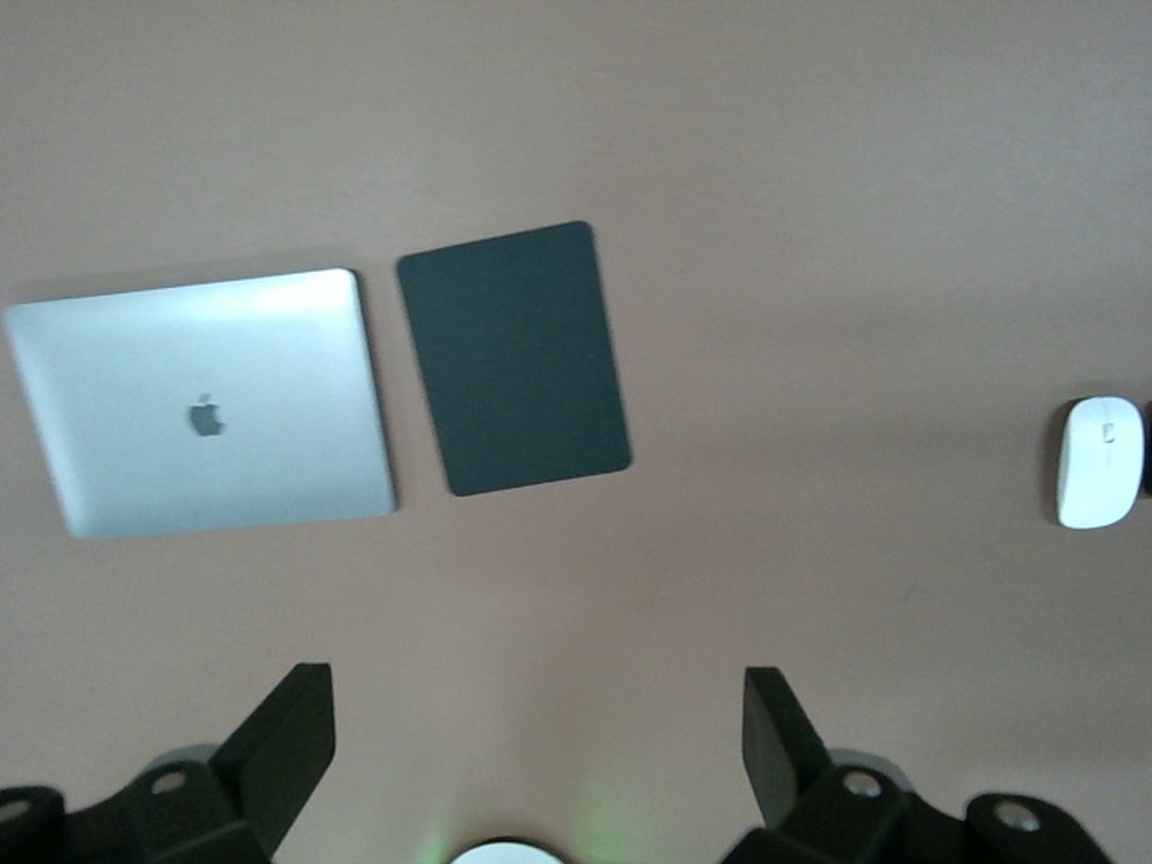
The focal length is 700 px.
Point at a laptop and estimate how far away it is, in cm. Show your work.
Location: (209, 405)
Edges: (186, 287), (214, 528)
Size in the image = sqrt((214 - 186)^2 + (528 - 287)^2) = 243 px
Real size ≈ 21.2 cm
Depth = focal length * real size / size in the image = 700 * 21.2 / 243 = 61.1 cm
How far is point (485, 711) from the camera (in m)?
0.668
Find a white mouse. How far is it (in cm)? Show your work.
Location: (1102, 458)
Edges: (1094, 526), (1108, 396)
Size in the image = sqrt((1108 - 1094)^2 + (526 - 396)^2) = 131 px
Real size ≈ 11.0 cm
Depth = focal length * real size / size in the image = 700 * 11.0 / 131 = 58.8 cm
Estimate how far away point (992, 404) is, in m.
0.576
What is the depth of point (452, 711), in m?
0.669
